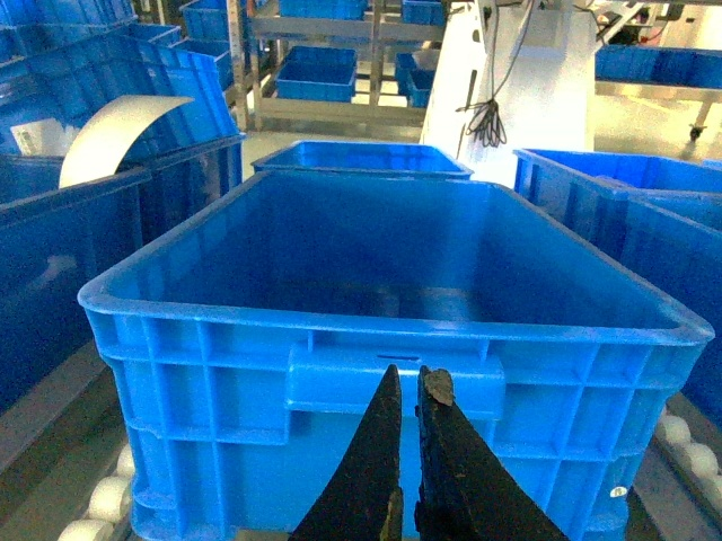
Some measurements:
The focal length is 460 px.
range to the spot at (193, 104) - 78.9 cm
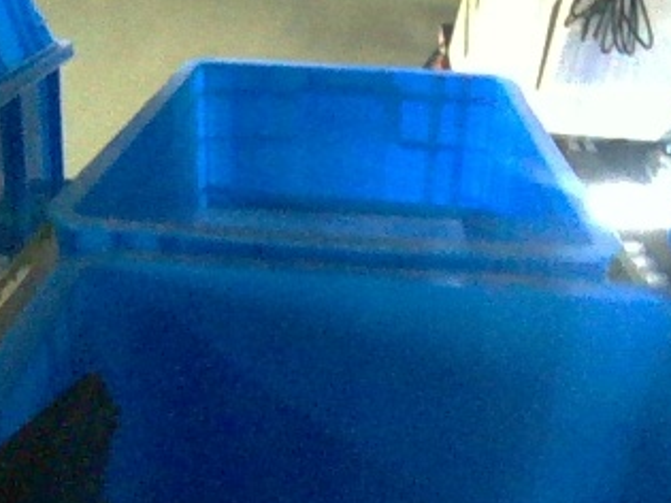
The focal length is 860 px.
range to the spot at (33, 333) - 37.1 cm
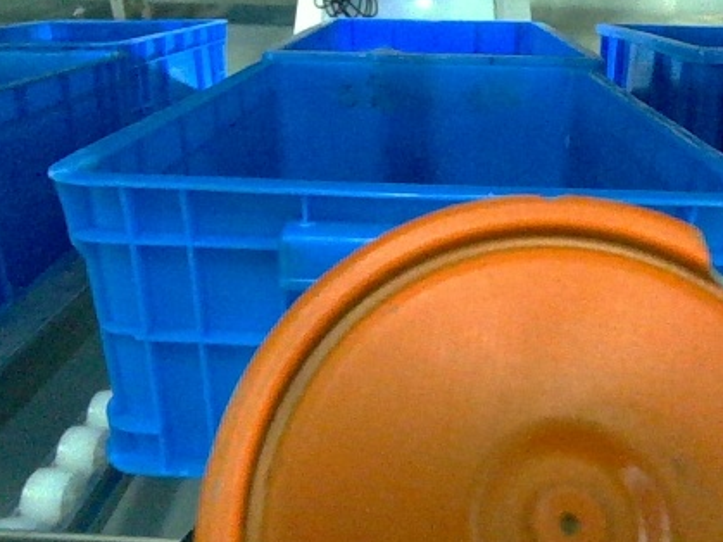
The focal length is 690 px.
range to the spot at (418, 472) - 10.1 cm
